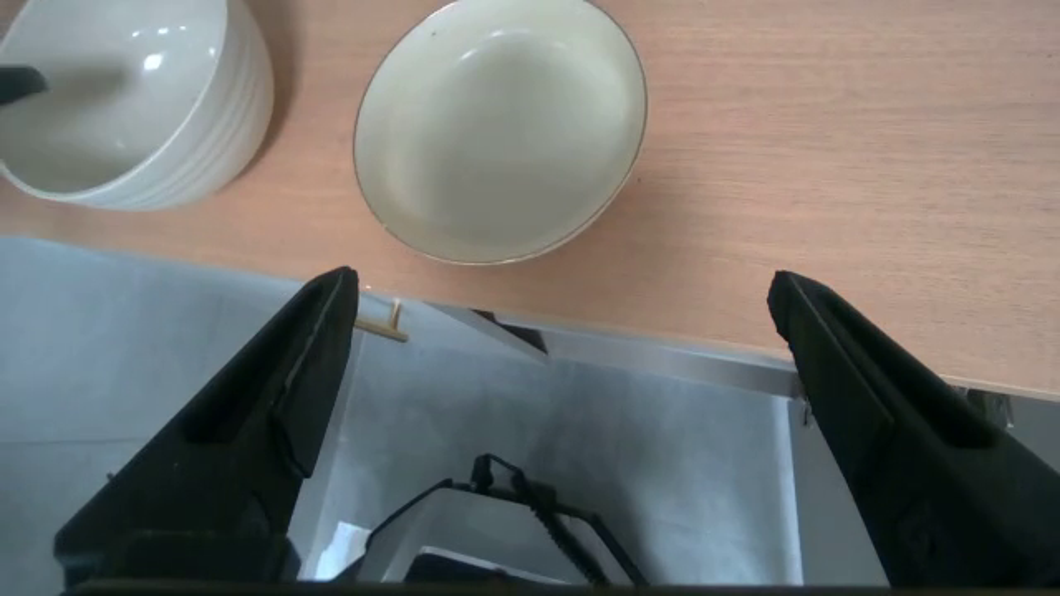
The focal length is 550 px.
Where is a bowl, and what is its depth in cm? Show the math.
Location: (502, 116)
Edge pixels: (355, 132), (643, 132)
Span in the image = 643 − 355 = 288 px
Physical span ≈ 13.5 cm
Depth = focal length × physical span / span in the image = 550 × 13.5 / 288 = 25.8 cm
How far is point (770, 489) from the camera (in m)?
0.882
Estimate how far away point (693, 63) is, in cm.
24.2
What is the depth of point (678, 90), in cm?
24.0
